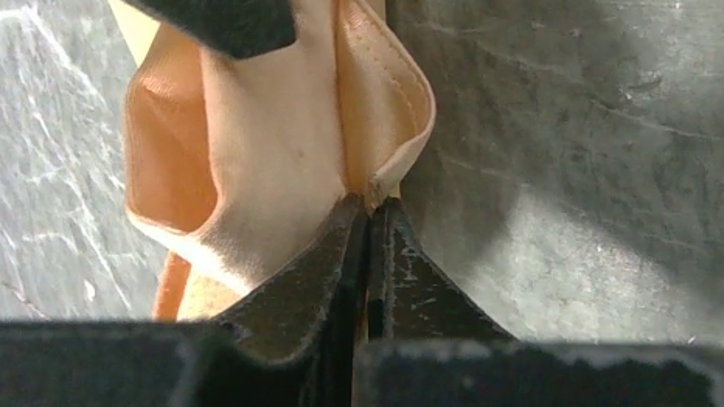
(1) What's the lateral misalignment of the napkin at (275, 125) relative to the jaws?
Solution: left 0.021 metres
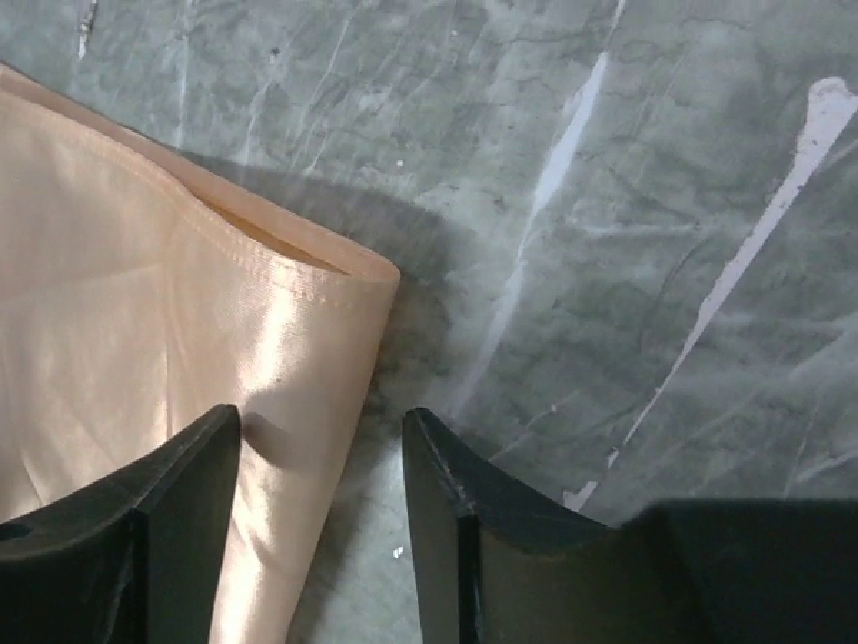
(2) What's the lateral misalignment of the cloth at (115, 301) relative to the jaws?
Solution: left 0.077 metres
